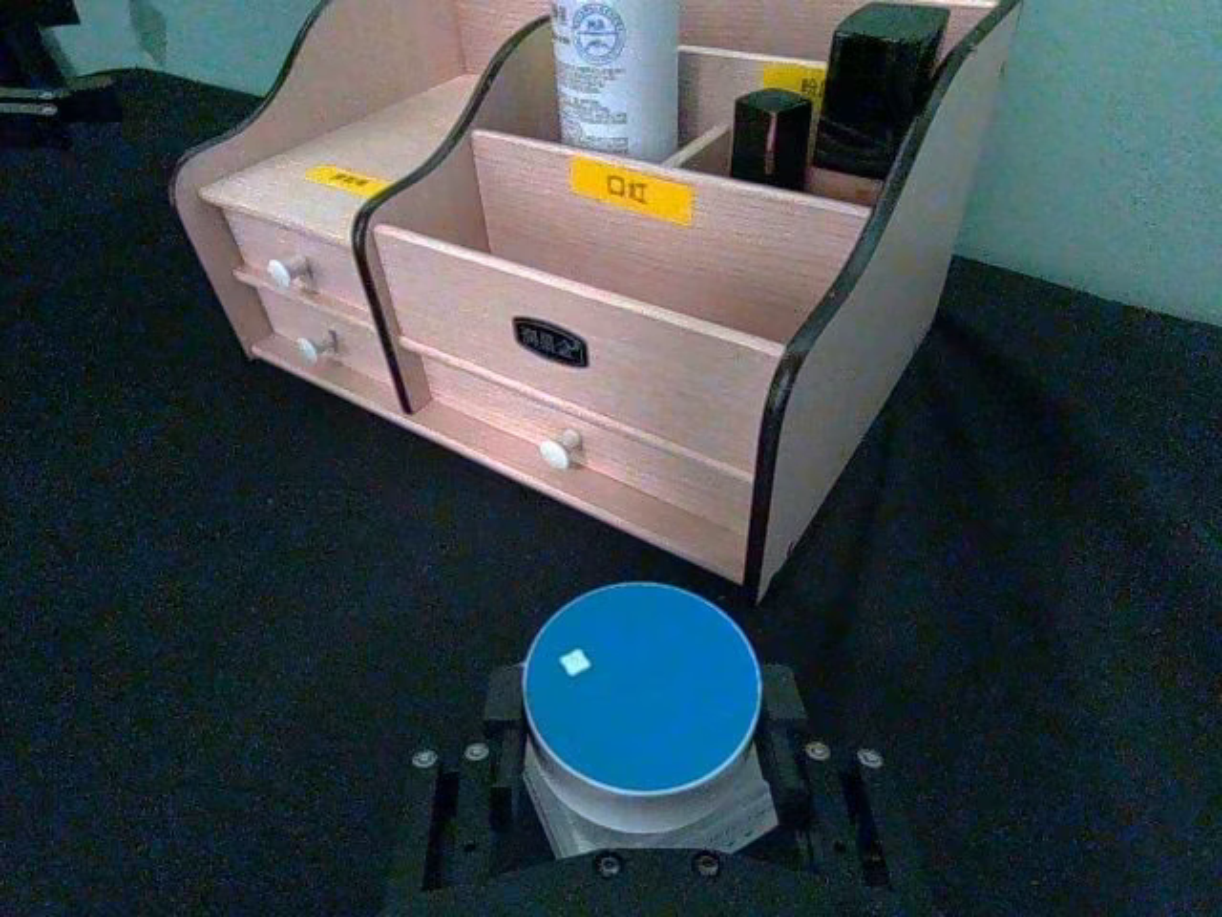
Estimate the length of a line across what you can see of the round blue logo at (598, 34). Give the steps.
Real size ≈ 1.7 cm
Endpoints: (573, 34), (625, 34)
Apparent size = 625 − 573 = 52 px
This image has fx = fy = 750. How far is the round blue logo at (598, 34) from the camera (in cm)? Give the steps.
Depth = focal length × real size / apparent size = 750 × 1.7 / 52 = 24.5 cm
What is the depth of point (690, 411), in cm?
22.9
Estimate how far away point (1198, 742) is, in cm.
20.3
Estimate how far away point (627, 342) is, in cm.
22.7
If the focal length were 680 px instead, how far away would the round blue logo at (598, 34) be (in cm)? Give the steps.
Depth = focal length × real size / apparent size = 680 × 1.7 / 52 = 22.2 cm
